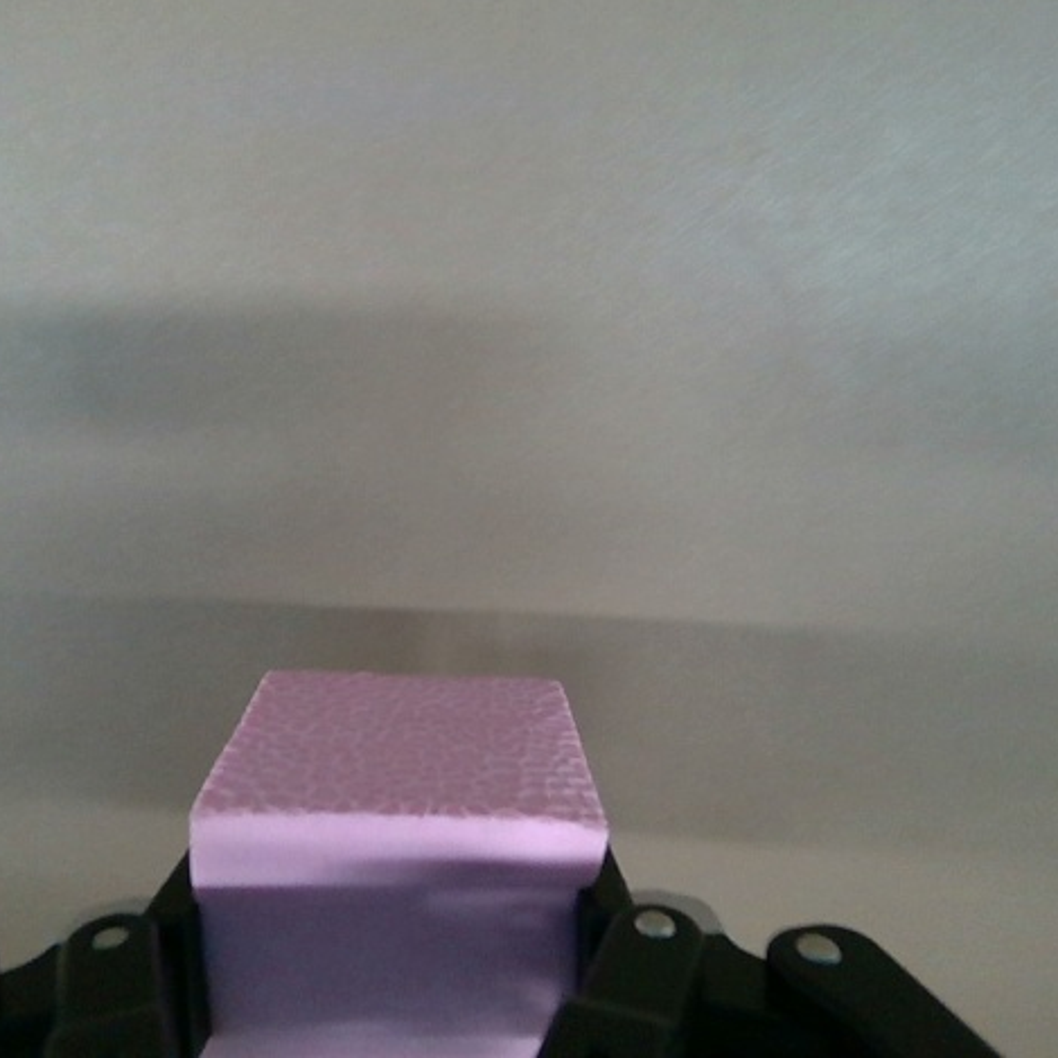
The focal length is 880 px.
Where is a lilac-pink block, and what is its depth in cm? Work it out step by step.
Location: (400, 833)
Edges: (192, 865), (598, 865)
Span in the image = 598 - 192 = 406 px
Real span ~ 5.7 cm
Depth = focal length * real span / span in the image = 880 * 5.7 / 406 = 12.4 cm
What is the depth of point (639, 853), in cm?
24.8
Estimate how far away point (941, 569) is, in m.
0.22
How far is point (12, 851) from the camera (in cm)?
26.5
